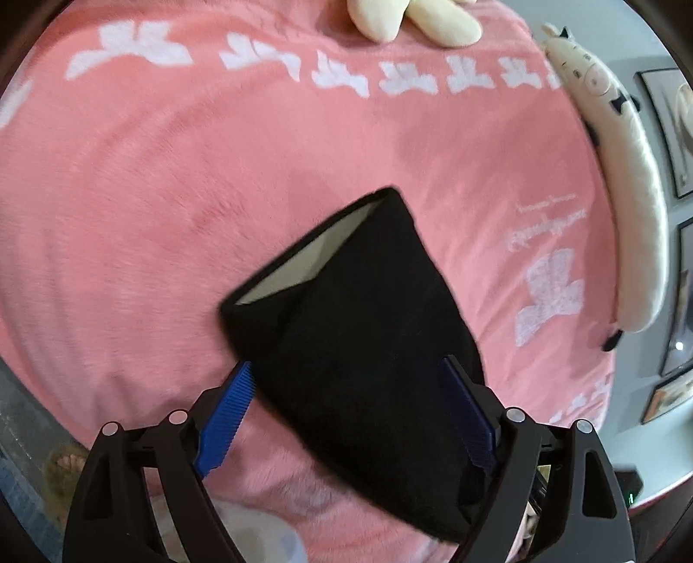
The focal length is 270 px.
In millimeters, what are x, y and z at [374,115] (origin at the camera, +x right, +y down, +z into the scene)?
(38, -262, 339)

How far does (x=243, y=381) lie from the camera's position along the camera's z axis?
4.15 inches

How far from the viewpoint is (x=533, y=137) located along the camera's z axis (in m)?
0.412

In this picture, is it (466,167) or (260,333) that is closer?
(260,333)

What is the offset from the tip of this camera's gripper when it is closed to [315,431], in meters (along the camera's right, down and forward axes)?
(-0.018, 0.045, 0.005)

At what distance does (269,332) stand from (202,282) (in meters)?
0.043

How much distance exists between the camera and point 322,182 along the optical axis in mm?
209

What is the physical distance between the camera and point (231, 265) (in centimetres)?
13.2

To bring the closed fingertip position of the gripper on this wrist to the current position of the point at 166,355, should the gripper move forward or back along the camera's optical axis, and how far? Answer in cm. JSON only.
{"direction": "back", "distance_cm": 2.9}

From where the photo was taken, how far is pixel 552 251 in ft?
1.682

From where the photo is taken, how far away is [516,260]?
50.7cm

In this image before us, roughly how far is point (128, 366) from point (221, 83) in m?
0.203

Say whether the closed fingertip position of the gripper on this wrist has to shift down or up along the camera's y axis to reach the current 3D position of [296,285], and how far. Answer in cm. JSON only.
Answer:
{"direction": "up", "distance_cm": 3.8}

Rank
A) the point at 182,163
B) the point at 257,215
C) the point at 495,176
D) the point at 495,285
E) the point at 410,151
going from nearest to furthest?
the point at 182,163, the point at 257,215, the point at 410,151, the point at 495,176, the point at 495,285

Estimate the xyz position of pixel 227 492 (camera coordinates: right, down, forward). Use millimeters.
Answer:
(-65, 108, 103)

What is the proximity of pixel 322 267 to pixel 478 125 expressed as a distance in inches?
18.58

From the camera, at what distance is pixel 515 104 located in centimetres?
38.6

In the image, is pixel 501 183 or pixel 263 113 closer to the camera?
pixel 263 113

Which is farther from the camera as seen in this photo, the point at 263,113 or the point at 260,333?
the point at 263,113

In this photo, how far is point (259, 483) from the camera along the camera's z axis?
0.115 meters

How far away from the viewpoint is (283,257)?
5.99 inches

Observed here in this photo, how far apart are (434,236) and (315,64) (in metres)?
0.315

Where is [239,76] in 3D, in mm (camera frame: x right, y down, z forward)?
(-92, -180, 158)

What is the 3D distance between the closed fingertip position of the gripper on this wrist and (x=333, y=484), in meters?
0.095

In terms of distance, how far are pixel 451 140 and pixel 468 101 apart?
0.370 feet

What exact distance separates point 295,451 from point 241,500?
4.6 centimetres

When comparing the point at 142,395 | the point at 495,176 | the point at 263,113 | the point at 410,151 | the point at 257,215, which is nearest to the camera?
the point at 142,395
